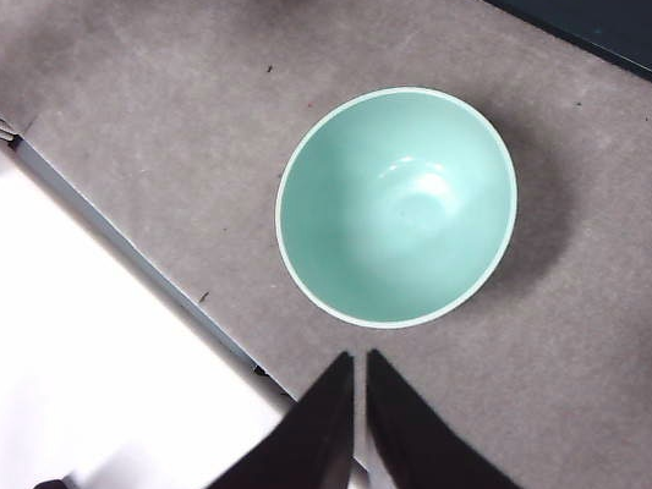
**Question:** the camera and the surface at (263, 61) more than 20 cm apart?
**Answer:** Yes

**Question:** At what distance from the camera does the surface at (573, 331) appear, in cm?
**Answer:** 27.2 cm

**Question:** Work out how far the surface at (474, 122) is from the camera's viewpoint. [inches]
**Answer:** 10.8 in

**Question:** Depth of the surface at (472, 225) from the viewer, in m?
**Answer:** 0.302 m

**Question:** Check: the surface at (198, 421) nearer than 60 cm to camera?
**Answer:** Yes

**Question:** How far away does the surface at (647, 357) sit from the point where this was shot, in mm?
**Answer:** 256 mm

